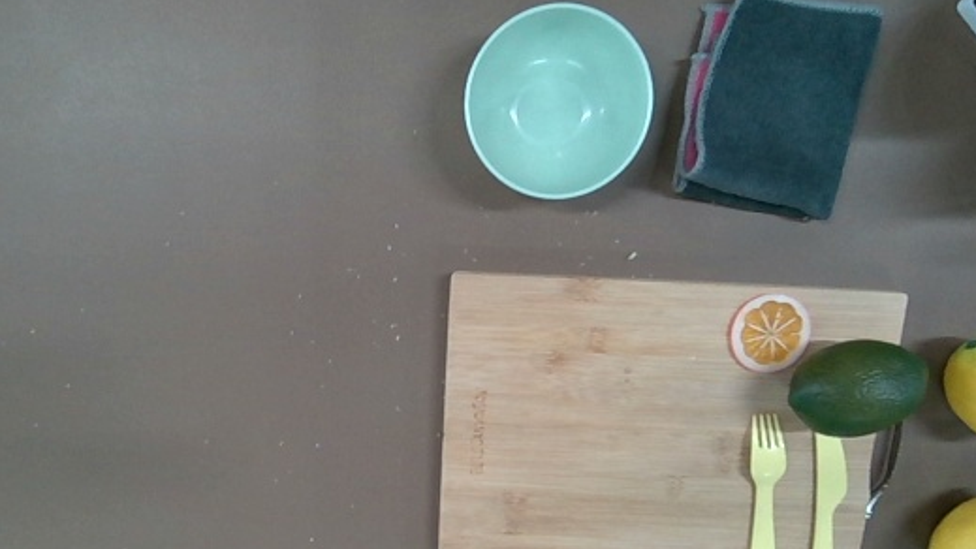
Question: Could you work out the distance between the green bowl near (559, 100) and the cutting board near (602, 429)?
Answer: 23.9 centimetres

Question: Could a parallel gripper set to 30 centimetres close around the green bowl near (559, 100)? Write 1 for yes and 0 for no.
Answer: 1

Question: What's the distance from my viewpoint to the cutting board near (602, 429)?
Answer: 54.7 centimetres

